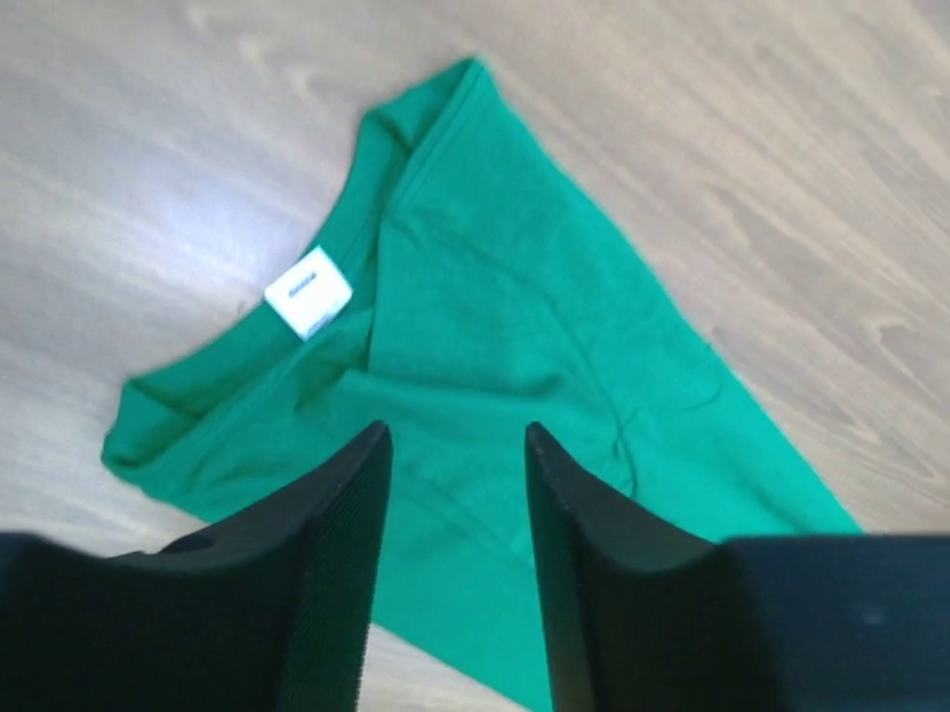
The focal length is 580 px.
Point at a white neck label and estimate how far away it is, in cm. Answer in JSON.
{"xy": [309, 300], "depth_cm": 26.1}
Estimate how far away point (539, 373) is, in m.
0.312
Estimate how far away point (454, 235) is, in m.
0.287
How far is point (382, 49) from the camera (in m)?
0.270
